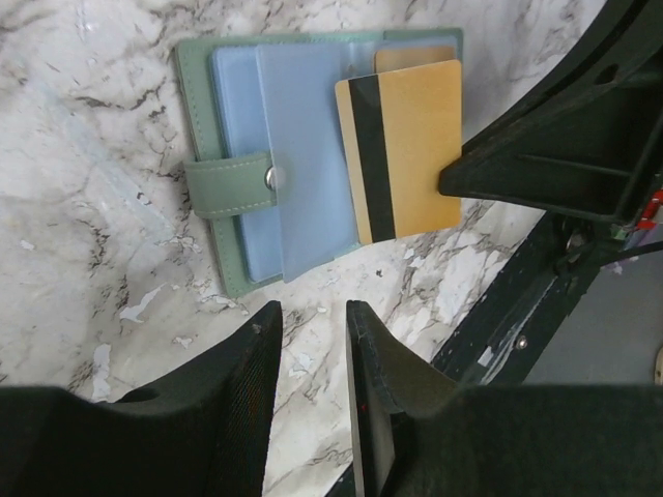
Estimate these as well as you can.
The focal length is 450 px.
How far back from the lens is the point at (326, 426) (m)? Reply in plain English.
0.259m from the camera.

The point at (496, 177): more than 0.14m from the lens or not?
yes

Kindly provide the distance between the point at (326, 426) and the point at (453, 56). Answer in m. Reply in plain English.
0.214m or so.

